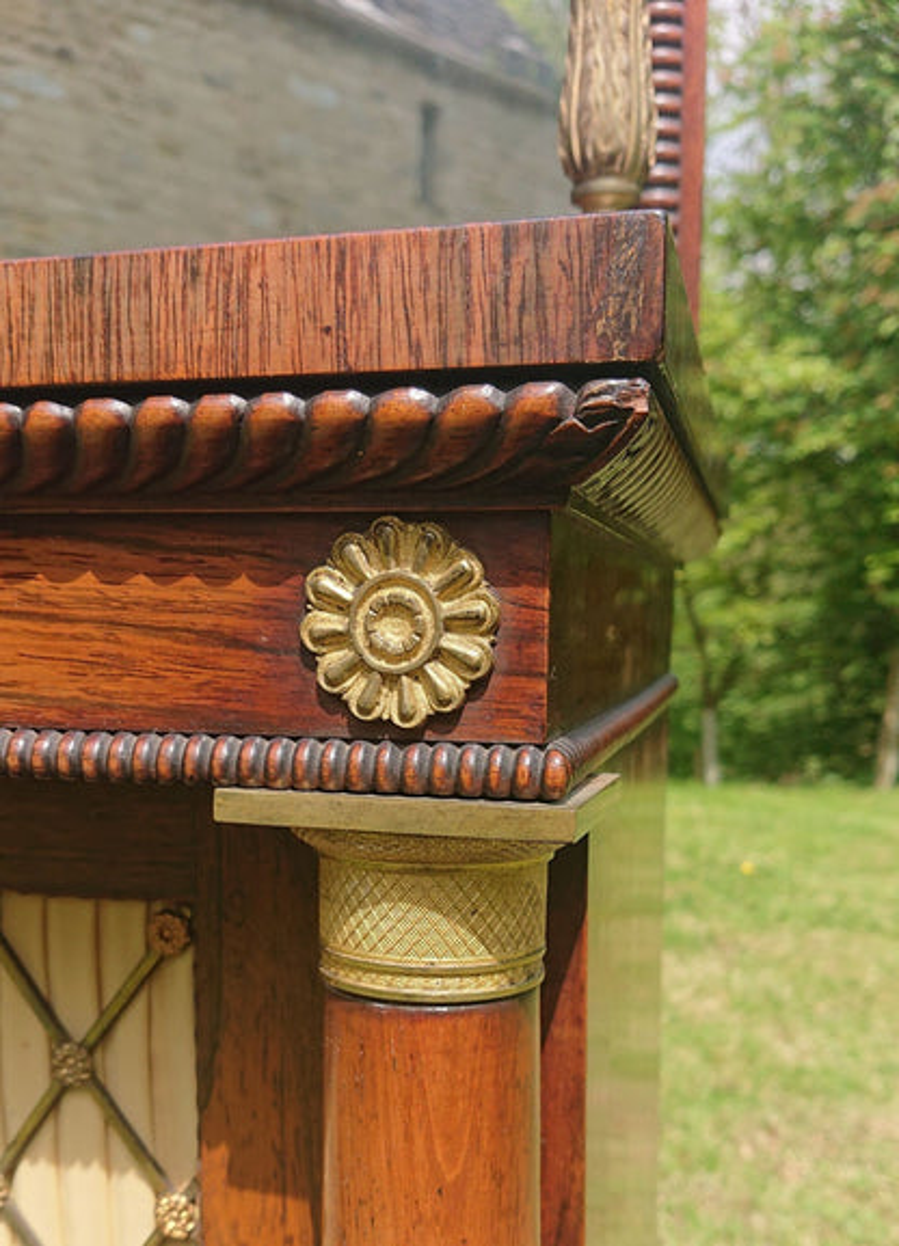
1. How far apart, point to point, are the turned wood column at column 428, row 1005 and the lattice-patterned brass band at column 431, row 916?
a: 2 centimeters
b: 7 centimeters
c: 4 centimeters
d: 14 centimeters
a: 2 centimeters
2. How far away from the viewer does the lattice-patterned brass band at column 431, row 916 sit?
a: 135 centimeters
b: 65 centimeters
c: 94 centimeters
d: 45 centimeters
d: 45 centimeters
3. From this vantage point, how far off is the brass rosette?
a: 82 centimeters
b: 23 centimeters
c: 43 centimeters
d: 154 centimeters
c: 43 centimeters
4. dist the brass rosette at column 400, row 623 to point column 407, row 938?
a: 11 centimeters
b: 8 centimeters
b: 8 centimeters
